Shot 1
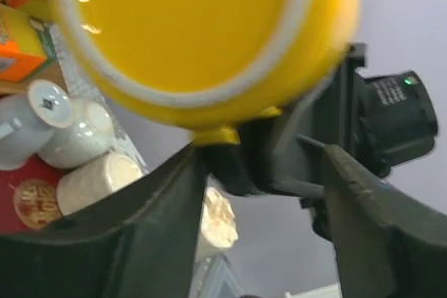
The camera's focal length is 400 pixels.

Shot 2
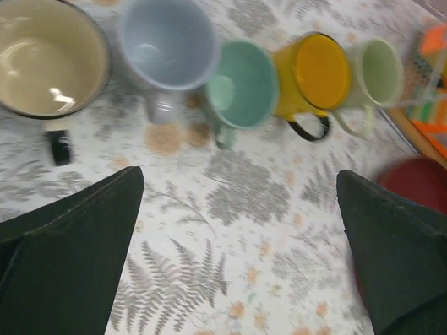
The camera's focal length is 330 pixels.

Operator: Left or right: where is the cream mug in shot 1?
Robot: Left.
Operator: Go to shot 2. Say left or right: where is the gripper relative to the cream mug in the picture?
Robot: Left.
